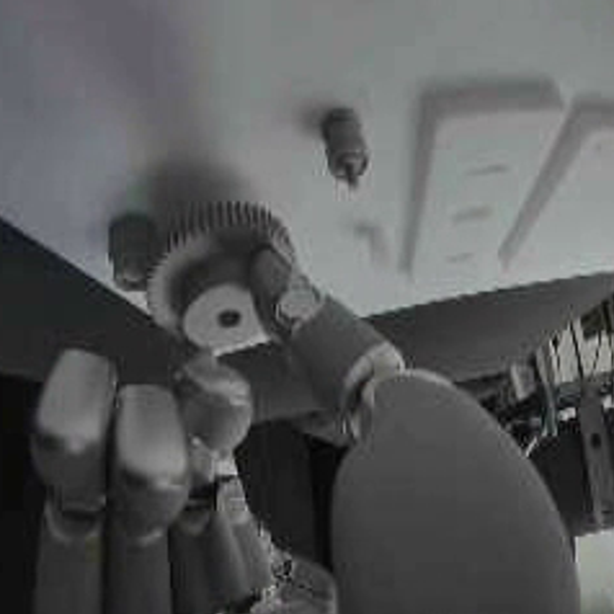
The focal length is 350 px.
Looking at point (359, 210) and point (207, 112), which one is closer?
point (207, 112)

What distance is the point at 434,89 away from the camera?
0.347 ft

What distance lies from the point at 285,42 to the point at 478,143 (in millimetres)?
73

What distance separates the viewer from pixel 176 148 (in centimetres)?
11.1

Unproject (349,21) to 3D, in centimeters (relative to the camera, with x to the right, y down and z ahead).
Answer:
(1.2, -6.2, 8.6)

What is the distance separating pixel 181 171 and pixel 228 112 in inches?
1.07

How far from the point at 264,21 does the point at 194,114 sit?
0.032 metres

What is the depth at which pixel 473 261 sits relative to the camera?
204 mm

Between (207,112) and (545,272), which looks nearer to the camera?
(207,112)

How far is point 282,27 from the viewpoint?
0.085 metres

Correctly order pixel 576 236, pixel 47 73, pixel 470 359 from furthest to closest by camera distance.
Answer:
1. pixel 470 359
2. pixel 576 236
3. pixel 47 73

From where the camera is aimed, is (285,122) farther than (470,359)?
No

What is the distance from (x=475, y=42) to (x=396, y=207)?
0.074m

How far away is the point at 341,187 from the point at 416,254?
0.218 ft

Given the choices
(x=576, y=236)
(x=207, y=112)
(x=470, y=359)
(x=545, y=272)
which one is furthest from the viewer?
(x=470, y=359)

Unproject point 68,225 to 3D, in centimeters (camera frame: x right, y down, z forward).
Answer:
(-9.6, -3.1, 12.4)

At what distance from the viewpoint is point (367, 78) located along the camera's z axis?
0.102 metres

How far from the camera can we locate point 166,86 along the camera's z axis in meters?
0.091

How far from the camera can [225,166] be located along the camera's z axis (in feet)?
0.402

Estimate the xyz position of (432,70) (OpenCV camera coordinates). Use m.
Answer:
(0.039, -0.060, 0.100)

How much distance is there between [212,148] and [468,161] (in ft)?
0.304

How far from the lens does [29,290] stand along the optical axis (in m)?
0.159

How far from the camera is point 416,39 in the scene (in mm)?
91
